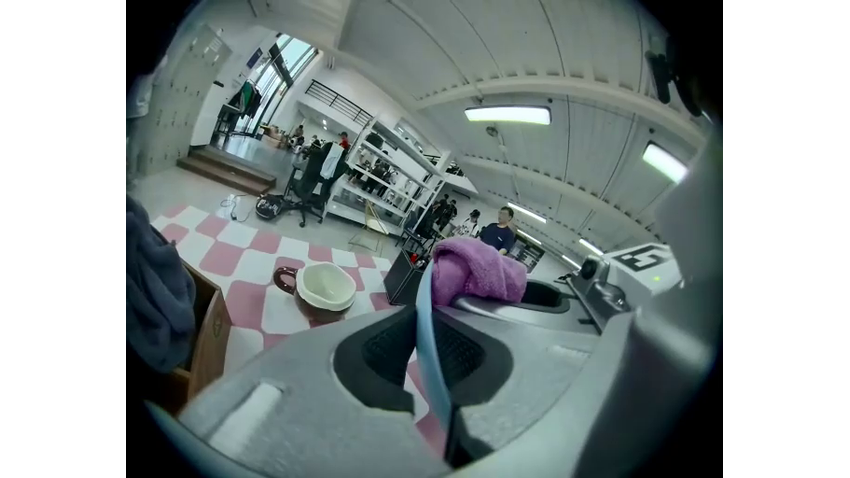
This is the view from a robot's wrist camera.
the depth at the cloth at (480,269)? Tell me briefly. Depth: 0.3 feet.
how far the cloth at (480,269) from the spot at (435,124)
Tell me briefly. approx 12.0 feet
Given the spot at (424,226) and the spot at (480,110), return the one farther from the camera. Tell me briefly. The spot at (424,226) is further away.
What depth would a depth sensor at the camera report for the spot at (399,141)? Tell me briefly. It's roughly 7.6 feet from the lens.
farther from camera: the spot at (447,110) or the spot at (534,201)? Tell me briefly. That's the spot at (534,201).
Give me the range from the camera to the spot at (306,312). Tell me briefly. Roughly 0.5 feet.
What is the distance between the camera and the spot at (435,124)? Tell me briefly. Estimated at 8.8 feet.
